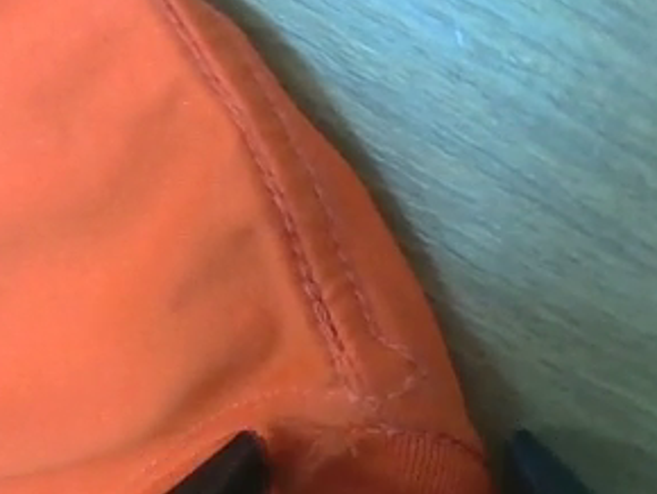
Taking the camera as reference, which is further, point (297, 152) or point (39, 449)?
point (39, 449)

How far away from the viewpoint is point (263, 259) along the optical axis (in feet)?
0.469

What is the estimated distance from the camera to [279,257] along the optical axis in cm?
14.1

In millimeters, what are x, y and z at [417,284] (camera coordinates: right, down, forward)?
(15, 6, 152)

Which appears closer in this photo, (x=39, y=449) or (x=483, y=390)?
(x=483, y=390)

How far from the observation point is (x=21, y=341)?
6.67 inches

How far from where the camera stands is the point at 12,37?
0.158 metres

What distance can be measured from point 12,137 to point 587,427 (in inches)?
4.31

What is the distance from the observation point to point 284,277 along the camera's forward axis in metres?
0.141

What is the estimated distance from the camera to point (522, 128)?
0.143m

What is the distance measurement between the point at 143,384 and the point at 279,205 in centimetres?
4.3

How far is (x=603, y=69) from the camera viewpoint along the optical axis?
137 millimetres

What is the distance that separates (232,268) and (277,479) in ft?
0.114

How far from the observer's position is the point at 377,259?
0.143m

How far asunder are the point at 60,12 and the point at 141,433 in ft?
0.236

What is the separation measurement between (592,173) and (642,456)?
0.047 m

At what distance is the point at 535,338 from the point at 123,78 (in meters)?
0.079

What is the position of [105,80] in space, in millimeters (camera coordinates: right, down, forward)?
(-36, -27, 152)

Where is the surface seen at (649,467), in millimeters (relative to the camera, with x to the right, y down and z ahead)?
(53, 37, 142)

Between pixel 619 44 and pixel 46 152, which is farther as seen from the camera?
pixel 46 152

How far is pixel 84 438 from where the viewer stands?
166 mm
